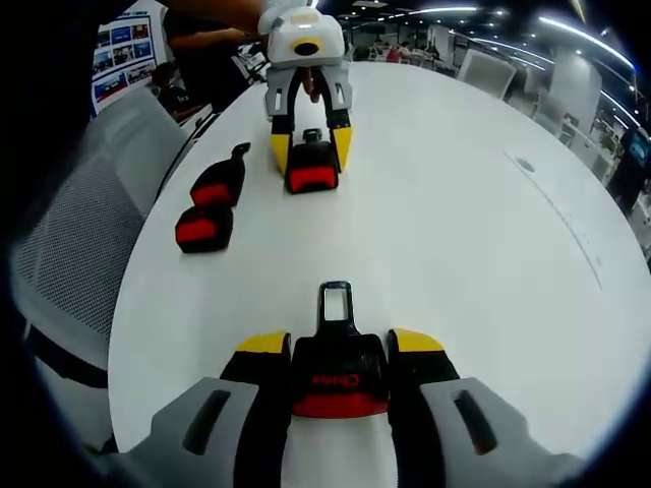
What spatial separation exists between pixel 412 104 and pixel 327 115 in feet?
1.135

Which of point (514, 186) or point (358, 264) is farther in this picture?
point (514, 186)

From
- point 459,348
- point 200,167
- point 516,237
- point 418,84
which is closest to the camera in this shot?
point 459,348

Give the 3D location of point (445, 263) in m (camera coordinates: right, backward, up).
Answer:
(0.090, -0.155, -0.020)

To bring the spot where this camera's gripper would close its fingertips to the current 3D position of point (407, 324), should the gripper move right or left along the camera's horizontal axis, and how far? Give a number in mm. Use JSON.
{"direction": "right", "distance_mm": 46}

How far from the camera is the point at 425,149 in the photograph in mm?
269

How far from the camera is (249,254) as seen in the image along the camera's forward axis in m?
0.172

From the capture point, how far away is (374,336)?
10.5 cm

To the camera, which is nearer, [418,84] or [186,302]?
[186,302]

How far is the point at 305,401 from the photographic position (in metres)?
0.078

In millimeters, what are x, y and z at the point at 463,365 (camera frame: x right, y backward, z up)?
(87, -105, -84)

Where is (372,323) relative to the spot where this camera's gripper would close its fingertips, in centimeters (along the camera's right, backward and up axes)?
(2.2, -0.6, 0.6)

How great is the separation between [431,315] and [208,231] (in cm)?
18.5

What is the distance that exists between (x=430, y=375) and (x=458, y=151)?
318 millimetres

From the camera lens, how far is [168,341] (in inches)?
4.79

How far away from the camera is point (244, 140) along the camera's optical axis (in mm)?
324

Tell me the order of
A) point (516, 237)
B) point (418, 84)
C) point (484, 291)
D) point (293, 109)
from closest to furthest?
point (484, 291), point (516, 237), point (293, 109), point (418, 84)

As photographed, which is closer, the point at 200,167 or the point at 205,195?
the point at 205,195

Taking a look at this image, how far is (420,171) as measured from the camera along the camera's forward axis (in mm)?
235

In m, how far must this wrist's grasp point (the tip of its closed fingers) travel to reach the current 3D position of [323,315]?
0.017

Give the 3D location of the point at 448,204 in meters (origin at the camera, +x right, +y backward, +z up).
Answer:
(0.118, -0.197, 0.035)

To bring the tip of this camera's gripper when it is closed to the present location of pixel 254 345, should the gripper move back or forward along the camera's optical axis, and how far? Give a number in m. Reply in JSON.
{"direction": "back", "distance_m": 0.040}

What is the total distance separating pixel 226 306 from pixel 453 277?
176mm

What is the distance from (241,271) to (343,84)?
0.719 ft

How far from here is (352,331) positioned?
4.36 inches

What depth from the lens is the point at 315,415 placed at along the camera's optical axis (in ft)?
0.249

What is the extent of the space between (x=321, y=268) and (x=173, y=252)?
6.24 inches
